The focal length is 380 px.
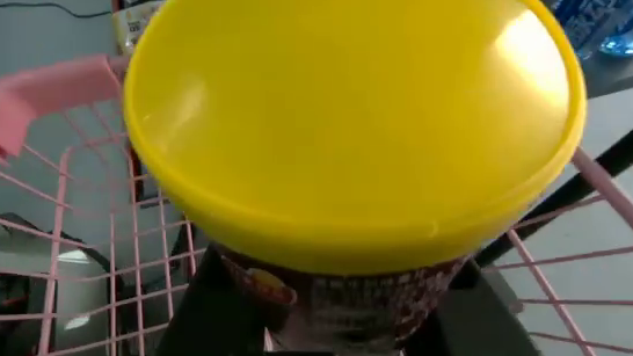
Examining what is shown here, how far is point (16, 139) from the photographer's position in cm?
23.6

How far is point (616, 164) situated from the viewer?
41.9 cm

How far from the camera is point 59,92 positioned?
0.784 ft

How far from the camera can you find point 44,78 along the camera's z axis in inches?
9.15

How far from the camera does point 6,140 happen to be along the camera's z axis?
9.01 inches
